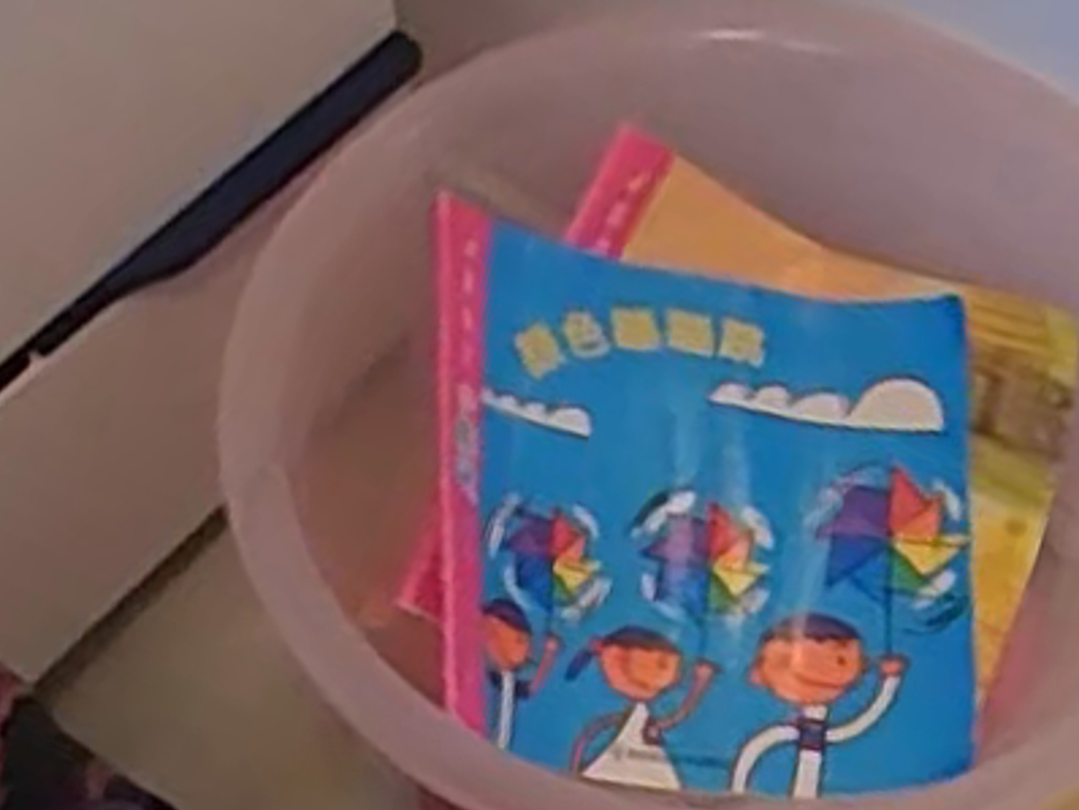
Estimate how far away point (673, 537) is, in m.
0.669
